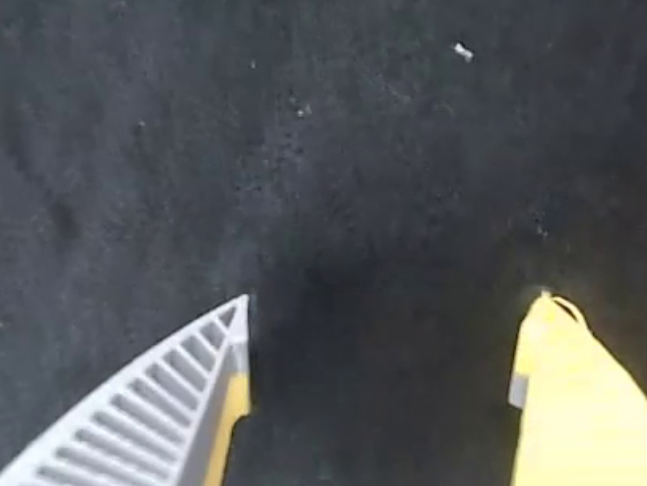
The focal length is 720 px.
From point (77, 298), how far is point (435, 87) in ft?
0.25

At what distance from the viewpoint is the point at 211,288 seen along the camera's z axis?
0.14 metres

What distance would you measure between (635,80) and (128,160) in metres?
0.09

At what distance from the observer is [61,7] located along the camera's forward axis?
12.8 cm

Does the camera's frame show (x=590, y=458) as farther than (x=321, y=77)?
No

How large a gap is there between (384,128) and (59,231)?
6.3cm

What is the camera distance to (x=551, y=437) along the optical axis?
0.10 meters

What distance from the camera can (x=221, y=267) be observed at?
135 mm

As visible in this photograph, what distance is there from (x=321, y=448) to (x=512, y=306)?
1.75 inches

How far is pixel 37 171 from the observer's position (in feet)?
0.43

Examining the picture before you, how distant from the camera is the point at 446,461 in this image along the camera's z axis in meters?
0.14

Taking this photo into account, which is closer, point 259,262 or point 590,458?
point 590,458

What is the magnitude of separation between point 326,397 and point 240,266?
0.03 meters

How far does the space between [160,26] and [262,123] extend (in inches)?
1.00

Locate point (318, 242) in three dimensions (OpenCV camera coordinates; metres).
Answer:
(-0.001, 0.000, 0.135)

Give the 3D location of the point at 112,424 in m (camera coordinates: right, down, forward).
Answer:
(-0.027, 0.023, 0.094)

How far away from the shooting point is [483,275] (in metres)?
0.14

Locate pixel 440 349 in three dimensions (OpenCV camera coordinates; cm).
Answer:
(2.2, 2.0, 13.8)

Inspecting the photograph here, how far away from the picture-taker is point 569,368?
0.11m

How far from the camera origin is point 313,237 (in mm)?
135

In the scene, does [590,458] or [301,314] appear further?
[301,314]
